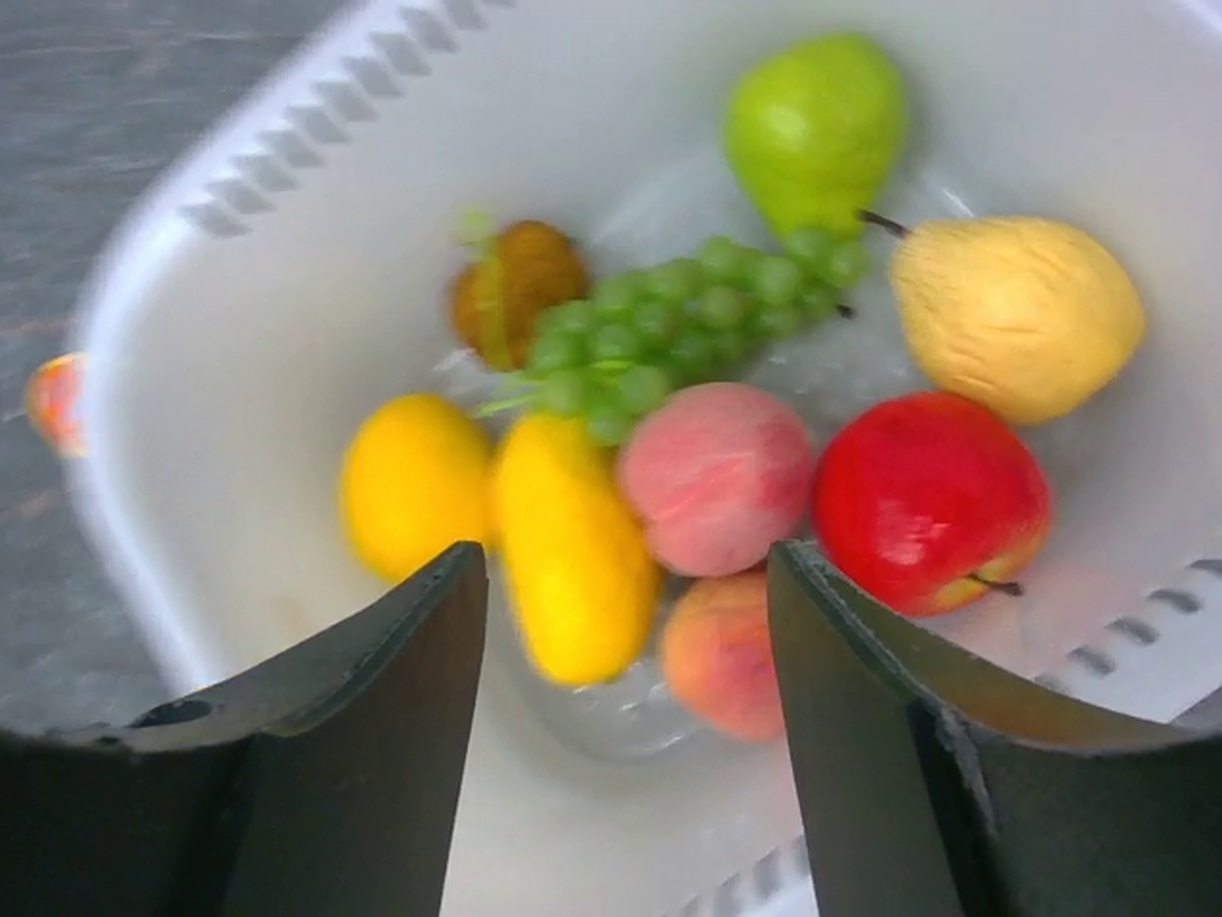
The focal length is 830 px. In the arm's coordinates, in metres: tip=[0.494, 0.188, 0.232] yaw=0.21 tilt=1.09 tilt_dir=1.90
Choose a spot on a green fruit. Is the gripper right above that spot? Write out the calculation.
Green fruit: pixel (814, 138)
Going straight down, the gripper lands at: (725, 590)
Gap right in the picture ≈ 0.039 m
Gap up in the picture ≈ 0.170 m
Picture right, in the arm's axes = (cos(yaw), sin(yaw)) = (cos(0.21), sin(0.21)) = (0.978, 0.208)
Picture up, in the arm's axes = (-sin(yaw), cos(yaw)) = (-0.208, 0.978)
Move = gap right * picture right + gap up * picture up = 0.039 * (0.978, 0.208) + 0.170 * (-0.208, 0.978) = (0.003, 0.174) m
New position = tip + move = (0.494, 0.188) + (0.003, 0.174) = (0.497, 0.362) m
Distance to move = sqrt(0.003^2 + 0.174^2) = 0.174 m
Lined up (within 0.02 m)? 0.174 >= 0.02, so no
